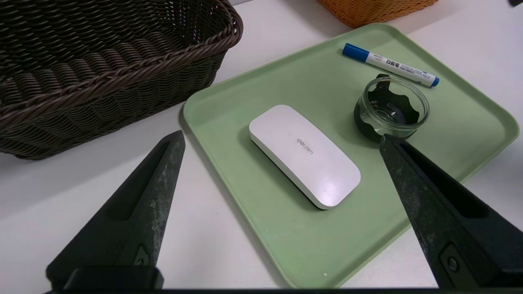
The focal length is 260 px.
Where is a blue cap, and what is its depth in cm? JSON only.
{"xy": [353, 51], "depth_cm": 39.6}
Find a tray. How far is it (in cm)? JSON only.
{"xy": [320, 243], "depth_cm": 26.0}
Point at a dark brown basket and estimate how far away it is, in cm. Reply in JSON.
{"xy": [106, 59], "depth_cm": 35.4}
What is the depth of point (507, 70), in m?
0.417
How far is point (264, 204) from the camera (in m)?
0.277
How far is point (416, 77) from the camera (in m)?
0.378
